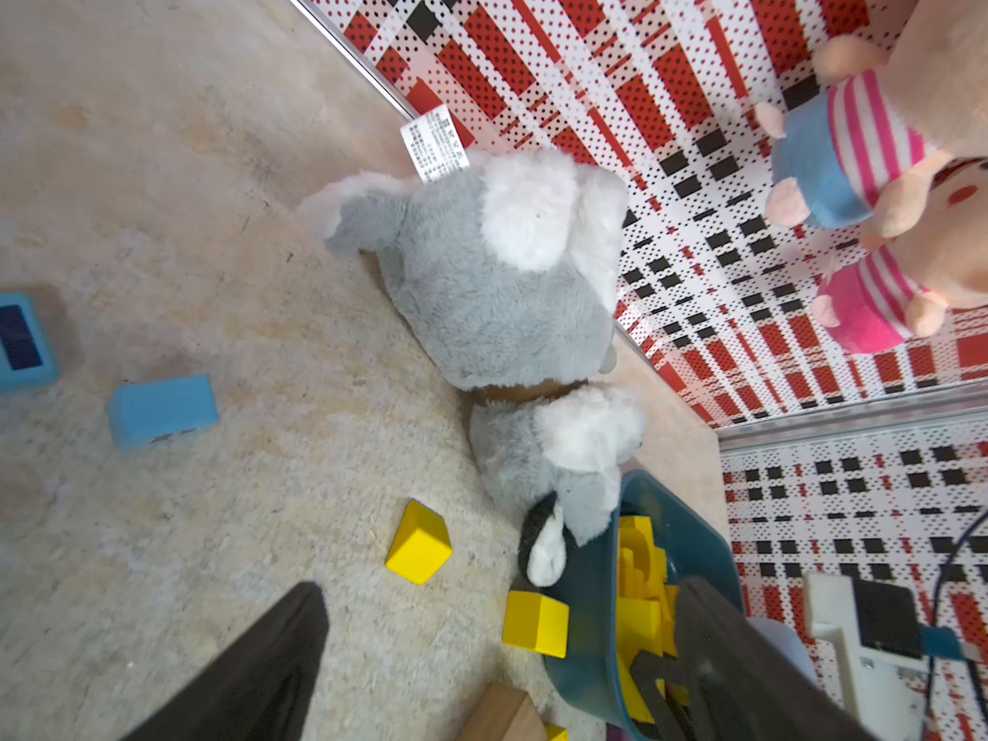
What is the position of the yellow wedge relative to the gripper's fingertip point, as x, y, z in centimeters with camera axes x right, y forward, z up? (-4.4, 13.5, -4.1)
